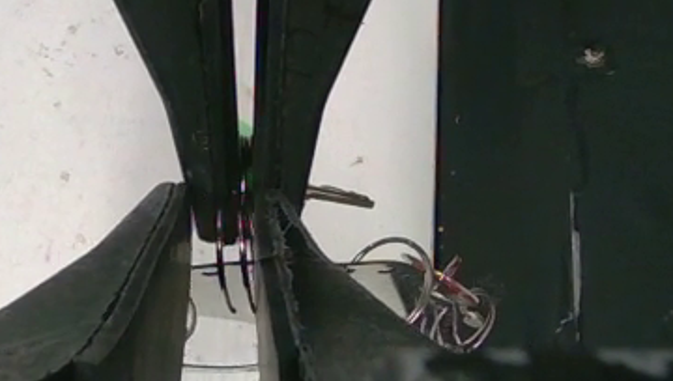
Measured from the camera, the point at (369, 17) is 43.8 cm away.
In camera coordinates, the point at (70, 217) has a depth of 41.5 cm.
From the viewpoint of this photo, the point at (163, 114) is 43.0 cm away.
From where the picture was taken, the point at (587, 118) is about 40.8 cm away.
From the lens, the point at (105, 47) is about 44.6 cm away.
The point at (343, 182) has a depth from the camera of 41.1 cm.
